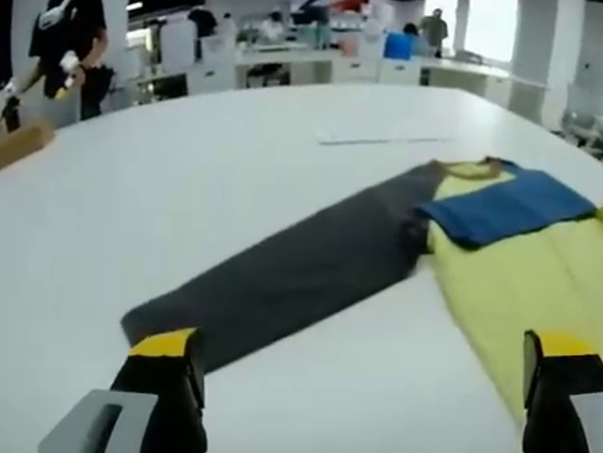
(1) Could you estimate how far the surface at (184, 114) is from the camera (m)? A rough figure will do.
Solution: Roughly 0.76 m from the viewpoint.
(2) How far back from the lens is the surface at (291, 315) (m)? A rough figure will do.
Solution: Roughly 0.23 m.
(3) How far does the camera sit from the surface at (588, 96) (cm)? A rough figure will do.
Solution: The camera is 249 cm from the surface at (588, 96).
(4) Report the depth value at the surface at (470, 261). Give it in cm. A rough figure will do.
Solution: Maybe 25 cm.
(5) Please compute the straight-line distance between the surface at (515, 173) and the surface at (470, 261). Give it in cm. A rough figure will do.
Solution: It's about 27 cm.
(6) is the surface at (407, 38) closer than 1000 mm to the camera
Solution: no
